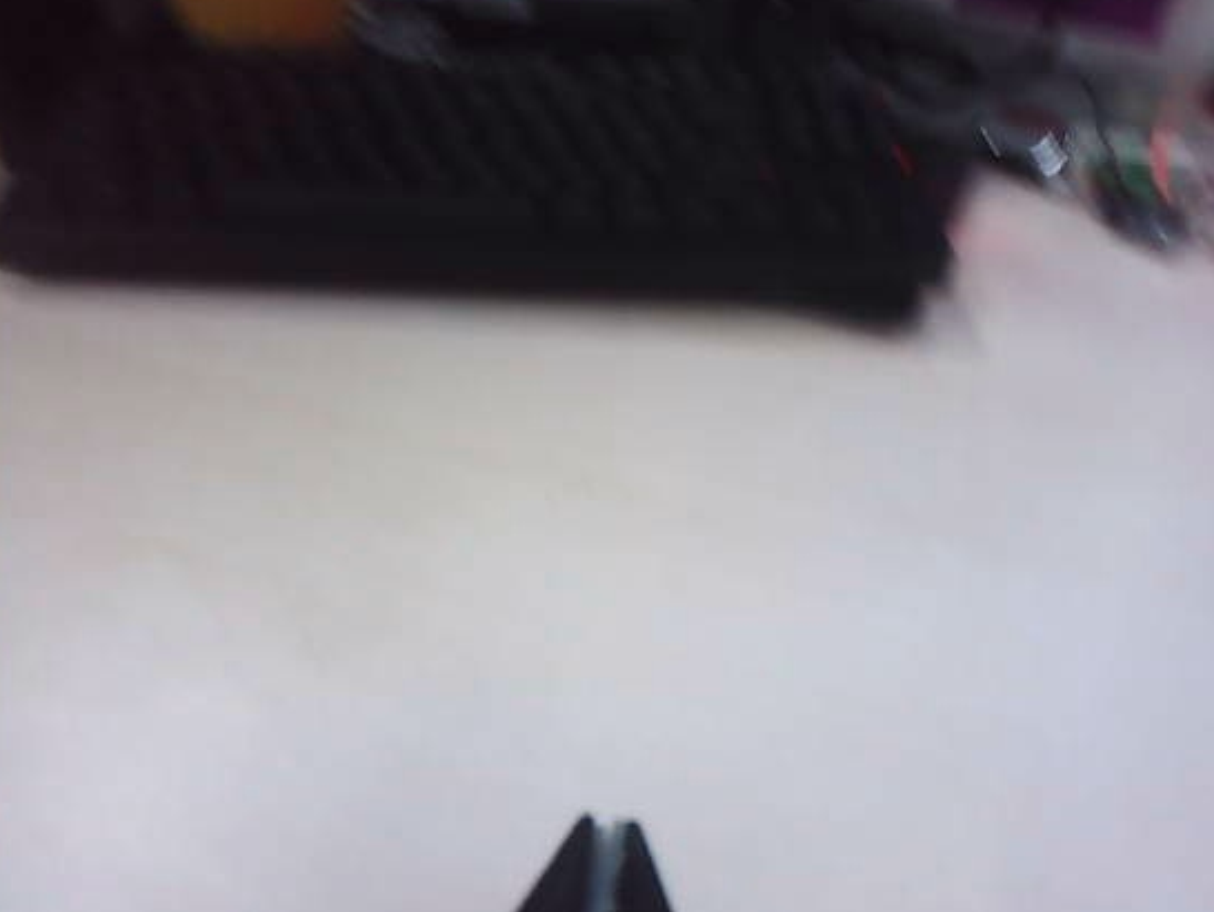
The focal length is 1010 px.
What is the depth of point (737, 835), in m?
0.23
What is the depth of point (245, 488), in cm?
30.0
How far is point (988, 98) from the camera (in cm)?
55.6
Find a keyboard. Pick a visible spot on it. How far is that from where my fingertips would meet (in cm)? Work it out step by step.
Where the fingertips would meet: at (607, 836), depth ~ 9.5 cm
Keyboard: at (670, 174), depth ~ 39.9 cm
Ahead = object depth - fingertip depth = 39.9 - 9.5 = 30.4 cm
Right of the fingertips ~ -0.5 cm
Down from the fingertips ~ -14.0 cm
Total distance = sqrt(ahead**2 + right**2 + down**2) = sqrt(30.4**2 + (-0.5)**2 + (-14.0)**2) = 33.5 cm
